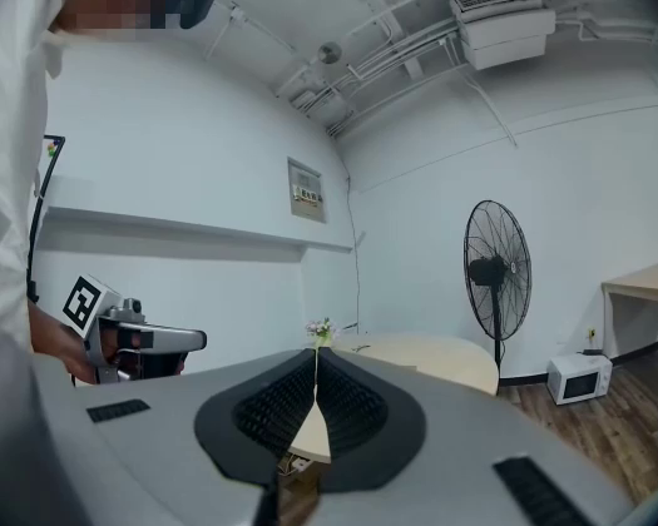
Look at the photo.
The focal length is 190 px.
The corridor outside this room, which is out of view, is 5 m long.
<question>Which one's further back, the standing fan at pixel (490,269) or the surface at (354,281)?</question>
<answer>surface at (354,281)</answer>
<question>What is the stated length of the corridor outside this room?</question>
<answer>The corridor is stated to be 5 m long.</answer>
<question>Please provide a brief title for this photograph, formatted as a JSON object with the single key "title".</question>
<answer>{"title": "White-Walled Room with a Black Standing Fan and a Microwave on the Floor"}</answer>
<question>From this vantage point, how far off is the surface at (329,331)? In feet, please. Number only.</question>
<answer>3.4</answer>
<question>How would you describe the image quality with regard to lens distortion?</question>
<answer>The image shows pronounced wide-angle distortion, with straight lines appearing curved towards the edges.</answer>
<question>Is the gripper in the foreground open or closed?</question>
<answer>The gripper appears to be nearly closed, with only a narrow gap between its two black fingers.</answer>
